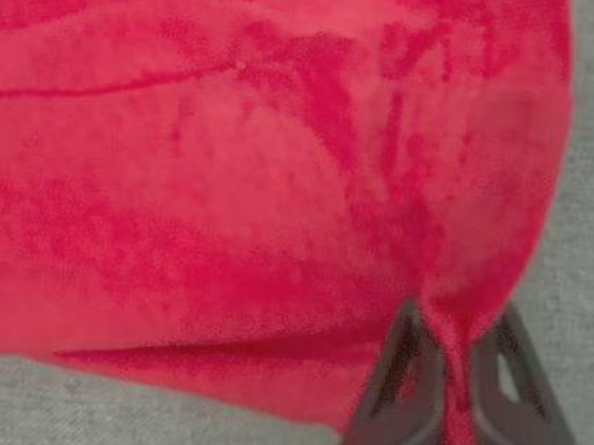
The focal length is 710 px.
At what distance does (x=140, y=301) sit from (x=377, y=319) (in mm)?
41

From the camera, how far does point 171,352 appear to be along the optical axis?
0.14 metres

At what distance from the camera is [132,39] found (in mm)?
123

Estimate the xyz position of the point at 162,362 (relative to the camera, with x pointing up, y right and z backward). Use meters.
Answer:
(-0.026, -0.024, -0.135)

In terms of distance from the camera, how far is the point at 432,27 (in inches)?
4.45

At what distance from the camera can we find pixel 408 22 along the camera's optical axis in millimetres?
113

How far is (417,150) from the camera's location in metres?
0.11

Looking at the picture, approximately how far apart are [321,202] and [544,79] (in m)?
0.04

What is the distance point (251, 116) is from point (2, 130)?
41 millimetres

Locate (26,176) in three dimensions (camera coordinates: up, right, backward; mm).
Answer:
(7, -44, -129)

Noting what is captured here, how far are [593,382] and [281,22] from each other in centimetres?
8.5

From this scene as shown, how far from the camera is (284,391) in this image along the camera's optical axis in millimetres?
132

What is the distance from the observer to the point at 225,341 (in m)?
0.13

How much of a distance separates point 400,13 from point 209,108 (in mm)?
35

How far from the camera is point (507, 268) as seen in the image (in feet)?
0.36

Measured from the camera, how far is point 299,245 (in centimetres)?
12.3

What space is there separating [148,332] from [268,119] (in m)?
0.04

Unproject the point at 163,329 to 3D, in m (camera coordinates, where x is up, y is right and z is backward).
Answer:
(-0.019, -0.023, -0.131)
